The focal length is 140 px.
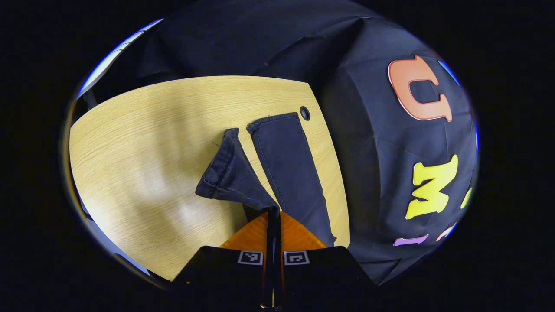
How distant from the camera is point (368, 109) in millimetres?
377

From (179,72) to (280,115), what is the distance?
61.5cm

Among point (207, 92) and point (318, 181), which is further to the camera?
point (318, 181)

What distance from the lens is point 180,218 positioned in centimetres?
14.0

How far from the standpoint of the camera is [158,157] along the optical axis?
13.5 cm

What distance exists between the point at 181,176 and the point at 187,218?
69 millimetres

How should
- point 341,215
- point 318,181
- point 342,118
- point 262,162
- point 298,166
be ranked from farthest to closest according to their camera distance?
point 341,215 > point 342,118 > point 318,181 > point 298,166 > point 262,162

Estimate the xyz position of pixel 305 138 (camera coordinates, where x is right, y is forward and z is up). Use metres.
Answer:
(0.077, 0.363, 0.061)

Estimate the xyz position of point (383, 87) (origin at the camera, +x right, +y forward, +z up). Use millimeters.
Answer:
(365, 307, 278)

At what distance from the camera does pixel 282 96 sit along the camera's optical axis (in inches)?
13.30

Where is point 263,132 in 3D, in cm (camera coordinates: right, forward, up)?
(-2.5, 26.2, 5.7)

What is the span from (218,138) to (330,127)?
44.6cm

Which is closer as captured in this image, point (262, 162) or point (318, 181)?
point (262, 162)

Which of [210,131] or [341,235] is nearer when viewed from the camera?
[210,131]

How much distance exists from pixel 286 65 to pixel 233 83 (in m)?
0.41

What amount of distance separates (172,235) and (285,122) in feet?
1.10

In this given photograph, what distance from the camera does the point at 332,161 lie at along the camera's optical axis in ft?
1.64

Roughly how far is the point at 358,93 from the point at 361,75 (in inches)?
3.20

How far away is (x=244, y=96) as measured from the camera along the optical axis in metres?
0.25

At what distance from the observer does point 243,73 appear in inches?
20.43

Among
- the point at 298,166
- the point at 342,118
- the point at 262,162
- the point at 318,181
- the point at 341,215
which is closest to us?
the point at 262,162

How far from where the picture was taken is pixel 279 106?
12.66 inches

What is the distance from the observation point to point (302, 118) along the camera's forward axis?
38.7 cm
